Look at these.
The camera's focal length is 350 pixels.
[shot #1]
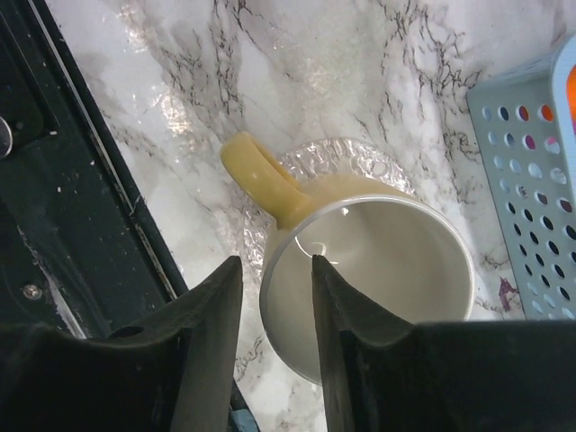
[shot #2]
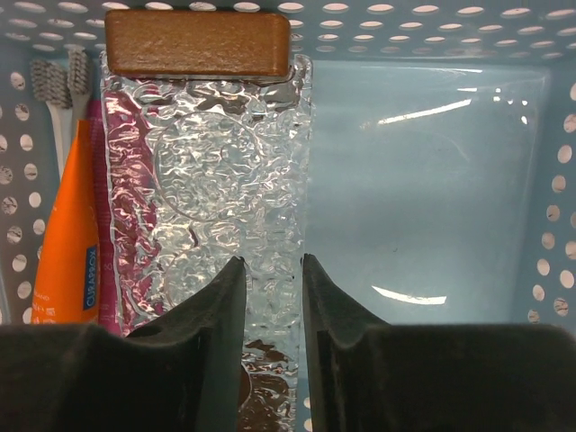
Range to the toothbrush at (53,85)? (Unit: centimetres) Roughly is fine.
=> 18
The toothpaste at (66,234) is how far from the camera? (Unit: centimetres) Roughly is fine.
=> 15
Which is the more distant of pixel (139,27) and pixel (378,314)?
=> pixel (378,314)
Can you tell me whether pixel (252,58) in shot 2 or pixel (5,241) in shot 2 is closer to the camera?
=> pixel (252,58) in shot 2
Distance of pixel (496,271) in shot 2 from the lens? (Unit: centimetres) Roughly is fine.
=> 21
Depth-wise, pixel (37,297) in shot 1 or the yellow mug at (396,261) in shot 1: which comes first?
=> yellow mug at (396,261) in shot 1
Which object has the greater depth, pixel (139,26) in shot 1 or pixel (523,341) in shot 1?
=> pixel (139,26) in shot 1
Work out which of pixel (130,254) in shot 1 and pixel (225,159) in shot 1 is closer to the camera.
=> pixel (225,159) in shot 1
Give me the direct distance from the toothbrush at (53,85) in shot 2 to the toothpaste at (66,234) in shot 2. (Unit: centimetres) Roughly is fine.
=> 8
